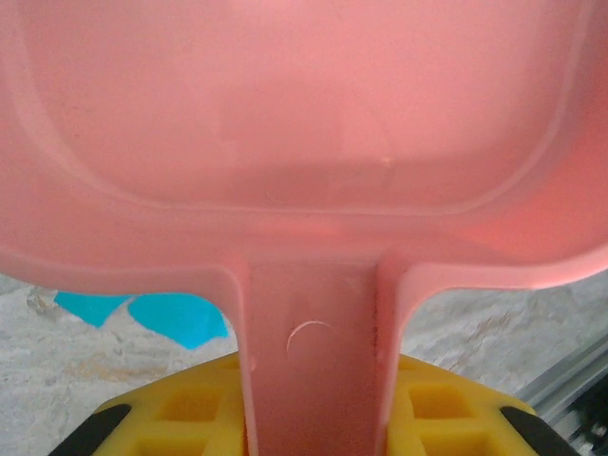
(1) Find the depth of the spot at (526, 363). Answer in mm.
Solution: Looking through the camera, the spot at (526, 363) is about 430 millimetres away.
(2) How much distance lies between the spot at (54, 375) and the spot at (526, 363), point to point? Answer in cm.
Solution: The actual distance between the spot at (54, 375) and the spot at (526, 363) is close to 47 centimetres.
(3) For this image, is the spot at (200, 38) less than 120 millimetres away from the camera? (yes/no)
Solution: Yes
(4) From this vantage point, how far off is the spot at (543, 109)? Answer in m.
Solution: From the viewpoint of this photo, the spot at (543, 109) is 0.08 metres away.
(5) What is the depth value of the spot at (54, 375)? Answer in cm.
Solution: The spot at (54, 375) appears at a camera distance of 27 centimetres.
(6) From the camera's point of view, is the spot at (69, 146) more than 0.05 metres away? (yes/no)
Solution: Yes
